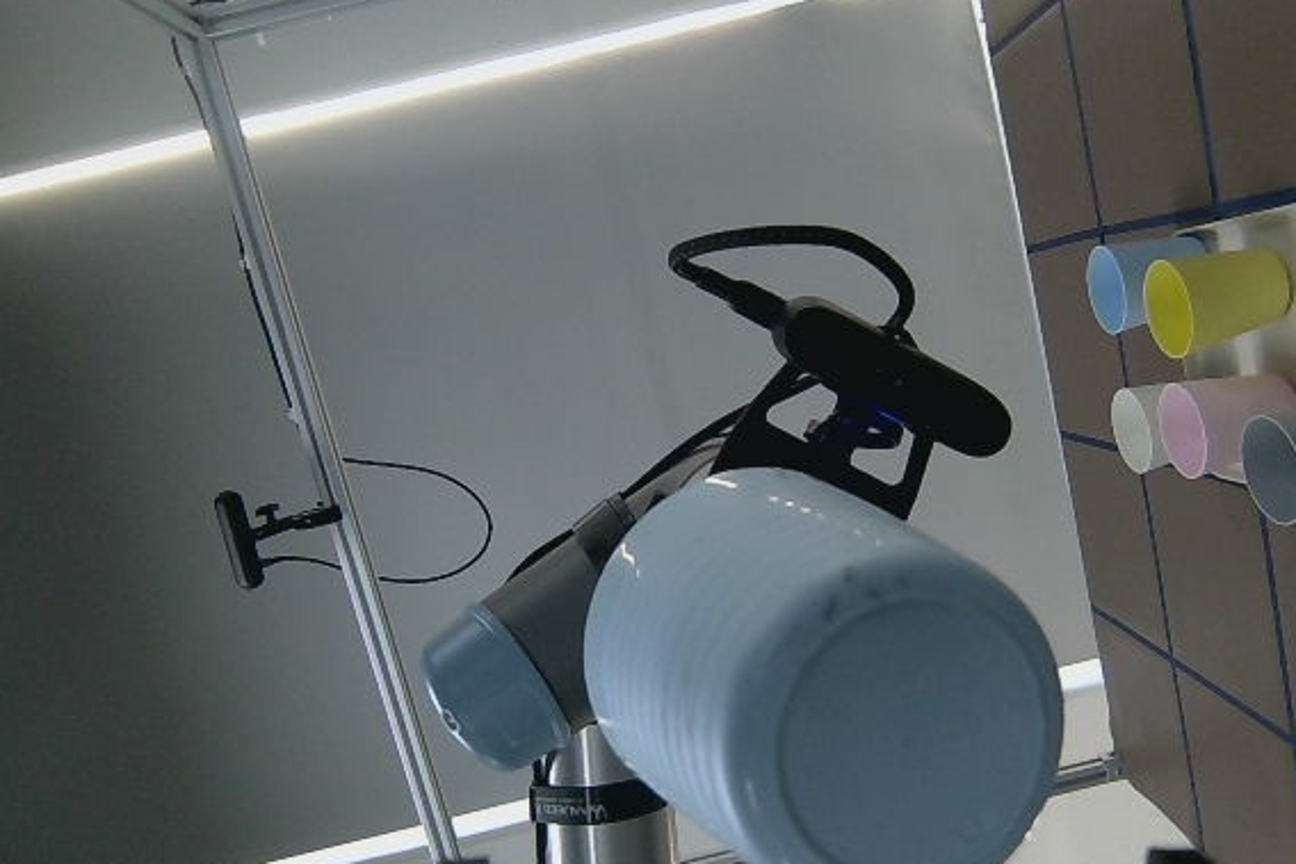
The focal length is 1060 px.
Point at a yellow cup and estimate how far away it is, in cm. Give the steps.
Position in the image: (1210, 297)
Edges: (1211, 253), (1224, 339)
Span in pixels = sqrt((1224 - 1211)^2 + (339 - 253)^2) = 87 px
Physical span ≈ 6.4 cm
Depth = focal length * physical span / span in pixels = 1060 * 6.4 / 87 = 78.0 cm
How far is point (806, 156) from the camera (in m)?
2.363
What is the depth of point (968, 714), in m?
0.204
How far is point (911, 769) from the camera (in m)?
0.203
